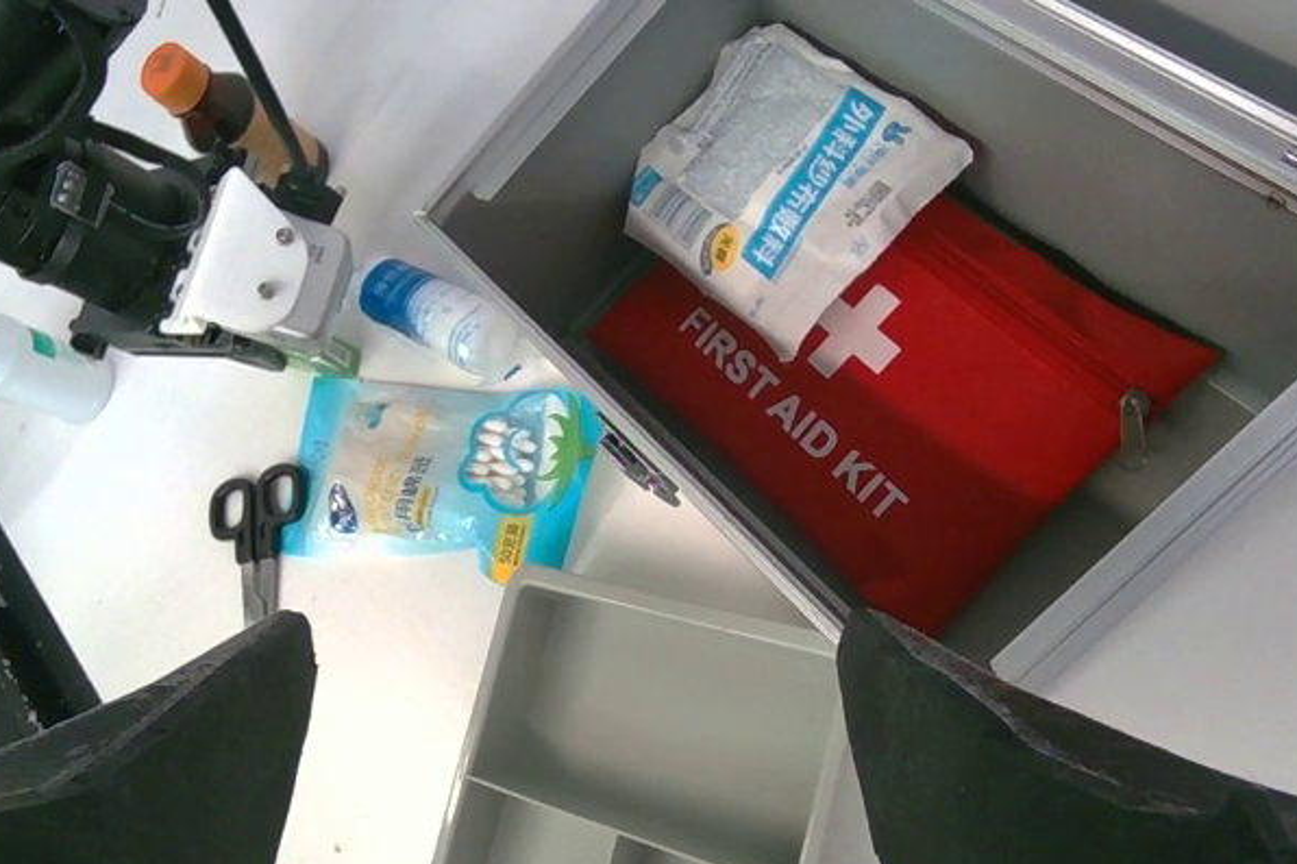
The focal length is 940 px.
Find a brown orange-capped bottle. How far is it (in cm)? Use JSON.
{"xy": [227, 109], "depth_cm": 45.8}
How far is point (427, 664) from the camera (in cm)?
42.6
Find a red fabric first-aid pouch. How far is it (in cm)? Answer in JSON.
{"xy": [919, 381], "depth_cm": 32.2}
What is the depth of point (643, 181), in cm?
37.3
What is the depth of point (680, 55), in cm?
34.7
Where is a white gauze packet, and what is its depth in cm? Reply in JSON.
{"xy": [793, 164], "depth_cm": 33.7}
